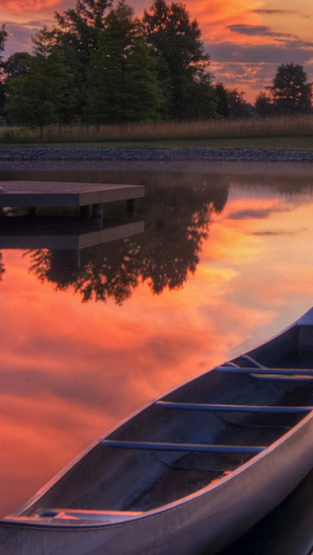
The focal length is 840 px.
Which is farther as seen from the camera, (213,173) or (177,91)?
(177,91)

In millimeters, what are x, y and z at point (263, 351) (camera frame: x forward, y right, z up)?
(5606, 704, -483)

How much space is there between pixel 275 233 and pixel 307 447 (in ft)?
30.0

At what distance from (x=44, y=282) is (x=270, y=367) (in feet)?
14.2

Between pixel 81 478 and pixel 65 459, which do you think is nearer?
pixel 81 478

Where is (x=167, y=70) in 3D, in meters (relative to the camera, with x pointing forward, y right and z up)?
(60.49, 0.80, 15.26)

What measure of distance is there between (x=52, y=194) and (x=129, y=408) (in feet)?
25.4

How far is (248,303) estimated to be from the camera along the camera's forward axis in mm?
8361

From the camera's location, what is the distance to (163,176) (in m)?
23.7

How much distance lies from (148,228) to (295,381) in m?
8.14

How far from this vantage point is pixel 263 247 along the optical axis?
38.3 ft

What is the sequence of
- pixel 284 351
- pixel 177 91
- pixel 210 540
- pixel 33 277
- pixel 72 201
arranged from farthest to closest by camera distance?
pixel 177 91 > pixel 72 201 > pixel 33 277 > pixel 284 351 > pixel 210 540

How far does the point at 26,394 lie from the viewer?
5561mm

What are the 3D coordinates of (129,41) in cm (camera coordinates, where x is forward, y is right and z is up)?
(4846, -159, 1396)

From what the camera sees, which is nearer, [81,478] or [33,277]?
[81,478]

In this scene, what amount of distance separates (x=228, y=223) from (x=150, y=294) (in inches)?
223

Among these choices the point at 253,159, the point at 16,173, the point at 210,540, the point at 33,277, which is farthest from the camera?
the point at 253,159

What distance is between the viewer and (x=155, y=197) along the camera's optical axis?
58.8 feet

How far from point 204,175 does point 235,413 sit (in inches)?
781

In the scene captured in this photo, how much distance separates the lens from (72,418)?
5.12 meters

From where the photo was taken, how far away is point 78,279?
372 inches

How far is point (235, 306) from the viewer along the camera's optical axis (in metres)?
8.20

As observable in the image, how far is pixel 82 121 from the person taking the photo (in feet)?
168
